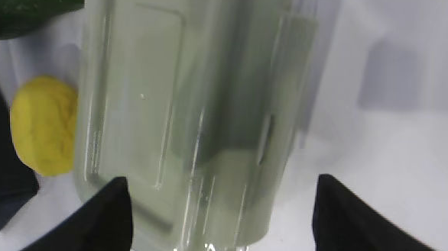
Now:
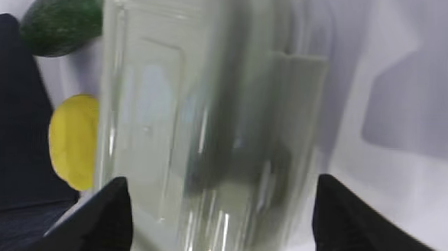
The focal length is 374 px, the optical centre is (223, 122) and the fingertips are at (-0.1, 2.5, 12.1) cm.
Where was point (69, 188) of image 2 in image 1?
[33, 175]
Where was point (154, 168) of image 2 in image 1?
[151, 137]
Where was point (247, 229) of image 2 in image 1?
[246, 192]
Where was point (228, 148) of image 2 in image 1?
[230, 116]
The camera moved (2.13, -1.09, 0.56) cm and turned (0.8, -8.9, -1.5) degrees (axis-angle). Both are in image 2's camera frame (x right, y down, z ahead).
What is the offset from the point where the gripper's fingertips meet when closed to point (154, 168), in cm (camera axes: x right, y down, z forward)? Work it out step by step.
Same point in image 1: (151, 137)
Lens distortion: small
Corrected for the turn = (151, 137) rotated by (-0.8, 8.9, 1.5) degrees = (210, 141)
Disparity in x = 210 − 154 = 56 px
Pixels from centre = 210 − 223 = -13 px
Depth = (focal length × move right − pixels from centre × move ahead) ÷ disparity = (374 × 2.13 − (-13) × 0.56) ÷ 56 = (796.62 − (-7.28)) ÷ 56 = 803.9 ÷ 56 = 14.4 cm
Right of the camera = (x − centre x) × depth ÷ focal length = (154 − 223) × 14.4 ÷ 374 = -2.7 cm
Down from the camera = (y − centre y) × depth ÷ focal length = (168 − 122) × 14.4 ÷ 374 = 1.8 cm
Offset = (right, down, depth) − fingertips = (-2.7, 1.8, 14.4) − (-0.1, 2.5, 12.1) = (-2.6, -0.7, 2.3) cm
Would closing now pinch that exact spot? no
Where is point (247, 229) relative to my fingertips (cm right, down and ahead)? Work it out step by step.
Same point in image 1: (246, 192)
Lens distortion: small
Corrected for the turn = (246, 192) rotated by (-0.8, 8.9, 1.5) degrees = (304, 200)
Disparity in x = 304 − 247 = 57 px
Pixels from centre = 304 − 223 = 81 px
Depth = (focal length × move right − pixels from centre × move ahead) ÷ disparity = (374 × 2.13 − 81 × 0.56) ÷ 57 = (796.62 − 45.36) ÷ 57 = 751.26 ÷ 57 = 13.2 cm
Right of the camera = (x − centre x) × depth ÷ focal length = (247 − 223) × 13.2 ÷ 374 = 0.8 cm
Down from the camera = (y − centre y) × depth ÷ focal length = (229 − 122) × 13.2 ÷ 374 = 3.8 cm
Offset = (right, down, depth) − fingertips = (0.8, 3.8, 13.2) − (-0.1, 2.5, 12.1) = (0.9, 1.3, 1.1) cm
Would closing now pinch that exact spot? maybe
